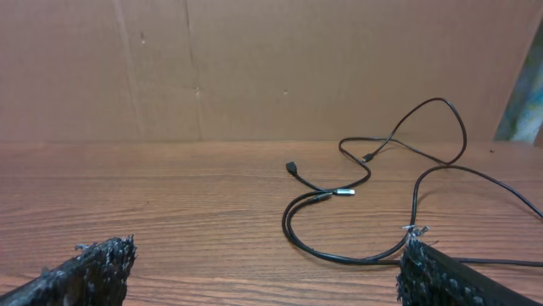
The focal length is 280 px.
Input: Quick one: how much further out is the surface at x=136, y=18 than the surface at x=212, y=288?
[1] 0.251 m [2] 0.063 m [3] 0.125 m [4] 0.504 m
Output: [1]
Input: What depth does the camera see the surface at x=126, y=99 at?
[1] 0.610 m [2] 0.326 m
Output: [1]
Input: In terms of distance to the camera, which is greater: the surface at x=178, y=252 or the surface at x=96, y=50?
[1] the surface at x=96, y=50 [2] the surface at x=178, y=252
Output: [1]
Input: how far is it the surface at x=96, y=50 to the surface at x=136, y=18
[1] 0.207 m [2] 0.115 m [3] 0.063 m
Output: [2]
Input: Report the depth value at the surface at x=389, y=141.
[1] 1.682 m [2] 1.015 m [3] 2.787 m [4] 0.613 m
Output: [4]
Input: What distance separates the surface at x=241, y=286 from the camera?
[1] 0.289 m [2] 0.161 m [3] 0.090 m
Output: [1]
